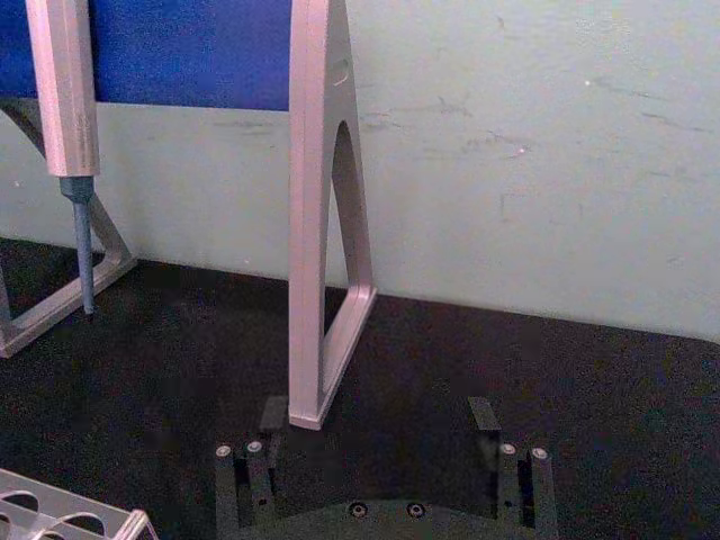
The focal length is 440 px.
Is the point at x=603, y=171 less than 20 cm from the camera? Answer yes or no.
No

Please identify which of the point at x=420, y=452 and the point at x=60, y=362 is nearest the camera.
point at x=420, y=452

Calculate the distance from the point at x=294, y=93 to the point at x=60, y=362. Give it in centimeters. Just the number.
31

depth of the point at x=577, y=62
Give it in centimeters. Just the number.
31

Looking at this photo, what's the depth of the point at x=174, y=81 in centimeters? Just the number.
27

What's the distance to the point at x=695, y=491 from the camera position in centimeters? Just the number.
27

